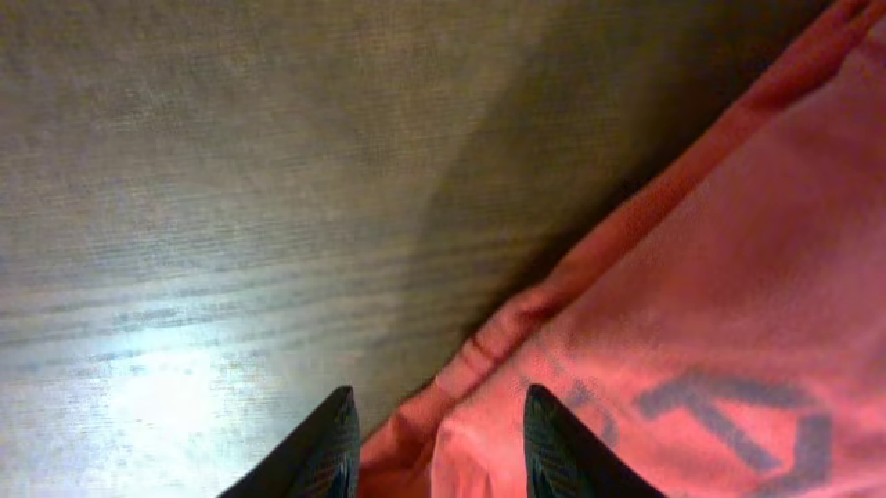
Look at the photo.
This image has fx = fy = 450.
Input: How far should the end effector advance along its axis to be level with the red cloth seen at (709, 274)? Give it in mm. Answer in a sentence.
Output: Ignoring sideways offset, the red cloth seen at (709, 274) is ahead of the fingertips along the tool axis by 29mm.
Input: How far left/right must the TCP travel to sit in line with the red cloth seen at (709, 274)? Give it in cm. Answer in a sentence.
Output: The TCP must translate sideways to align with the red cloth seen at (709, 274), by 6.8cm to the right.
